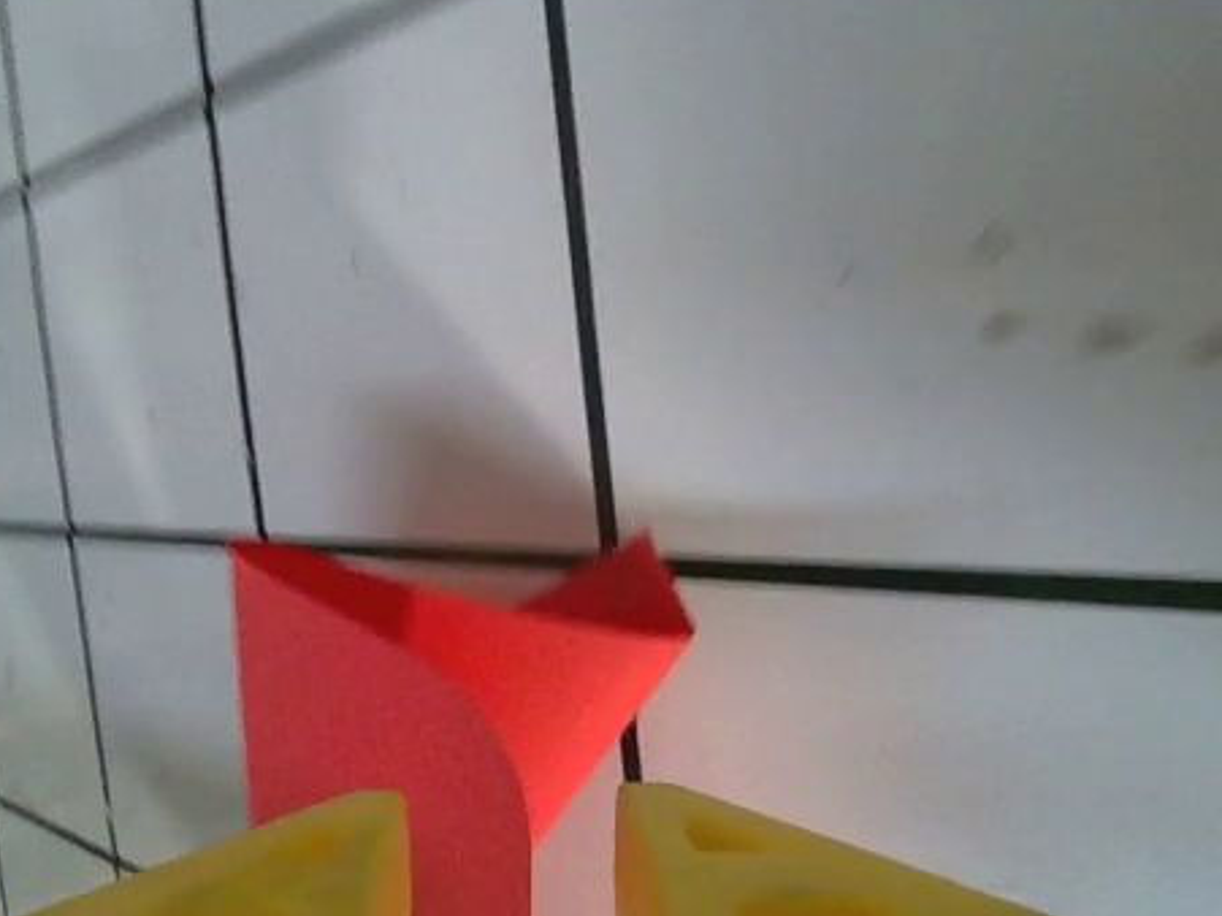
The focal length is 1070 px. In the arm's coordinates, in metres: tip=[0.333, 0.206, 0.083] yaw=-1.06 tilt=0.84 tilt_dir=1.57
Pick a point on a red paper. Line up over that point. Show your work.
Red paper: at (559, 670)
Spot straight below the gripper: (879, 663)
Gap right in the picture ≈ -0.035 m
Gap up in the picture ≈ -0.002 m
Picture right, in the arm's axes = (cos(yaw), sin(yaw)) = (cos(-1.06), sin(-1.06)) = (0.489, -0.872)
Picture up, in the arm's axes = (-sin(yaw), cos(yaw)) = (0.872, 0.489)
Move = gap right × picture right + gap up × picture up = -0.035 × (0.489, -0.872) + (-0.002) × (0.872, 0.489) = (-0.019, 0.030) m
New position = tip + move = (0.333, 0.206) + (-0.019, 0.030) = (0.314, 0.236) m
Distance to move = √((-0.019)² + 0.030²) = 0.036 m
Lined up before the move (within 0.02 m)? 0.036 ≥ 0.02, so no
